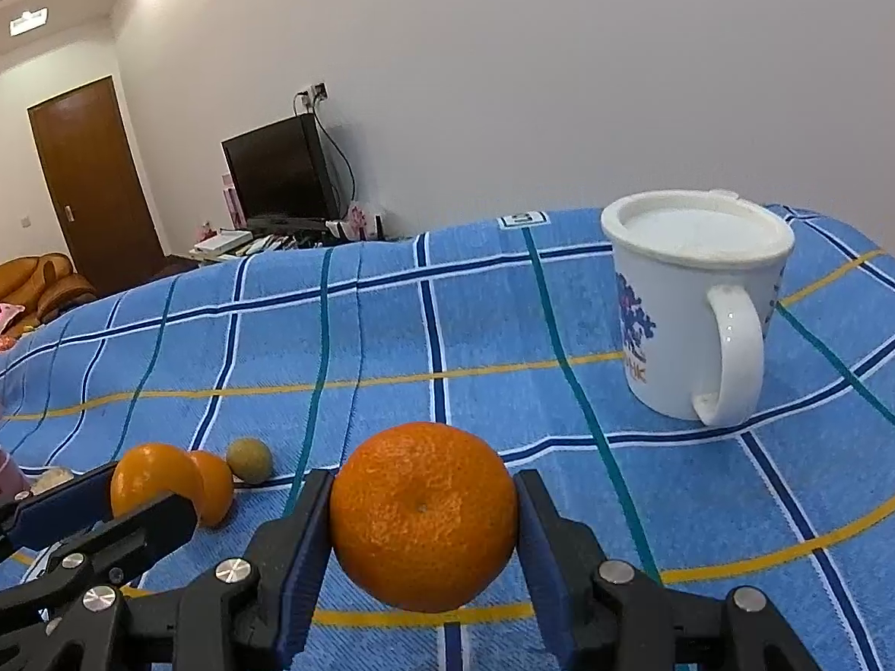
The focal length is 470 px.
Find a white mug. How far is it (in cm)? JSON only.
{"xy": [700, 261], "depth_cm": 15.9}
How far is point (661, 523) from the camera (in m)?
0.159
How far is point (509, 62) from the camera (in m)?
1.068
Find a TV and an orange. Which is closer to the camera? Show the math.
TV: at (277, 165), depth ~ 178.6 cm
Orange: at (425, 497), depth ~ 9.9 cm
Comparison: 9.9 < 178.6
Closer to the camera: orange
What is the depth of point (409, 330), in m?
0.311
